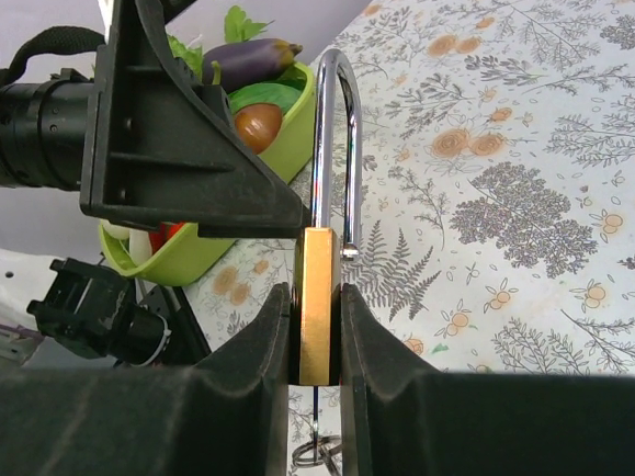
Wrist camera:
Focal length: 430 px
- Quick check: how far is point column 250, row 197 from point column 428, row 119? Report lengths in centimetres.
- 35.8cm
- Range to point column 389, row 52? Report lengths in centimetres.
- 60.9cm
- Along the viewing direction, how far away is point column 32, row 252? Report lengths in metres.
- 0.703m
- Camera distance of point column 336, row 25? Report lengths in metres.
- 0.780m
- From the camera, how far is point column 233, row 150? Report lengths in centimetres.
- 18.4cm
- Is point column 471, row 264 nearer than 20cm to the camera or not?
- nope
